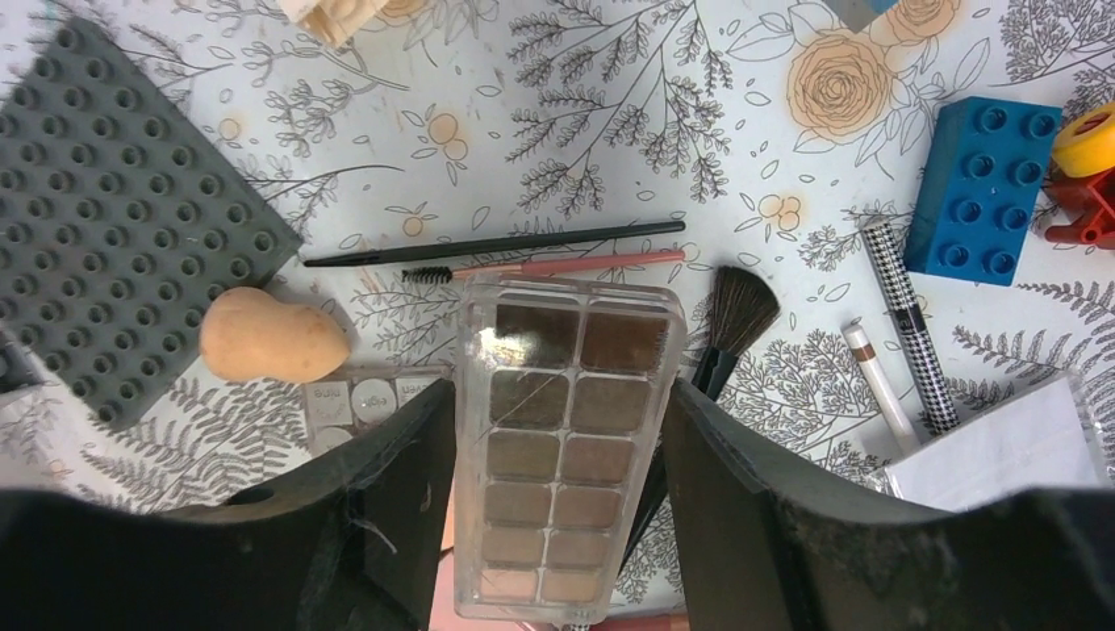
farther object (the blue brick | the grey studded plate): the grey studded plate
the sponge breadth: 1.3 inches
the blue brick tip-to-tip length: 2.5 inches
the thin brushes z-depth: 9.3 inches
